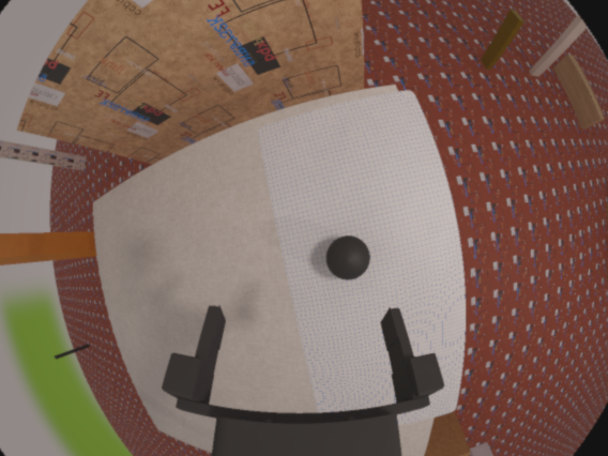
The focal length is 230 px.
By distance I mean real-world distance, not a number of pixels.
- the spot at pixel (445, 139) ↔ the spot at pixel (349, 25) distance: 0.818 metres.
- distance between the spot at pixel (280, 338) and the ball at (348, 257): 0.217 metres.
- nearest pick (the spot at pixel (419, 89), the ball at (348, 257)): The ball at (348, 257).
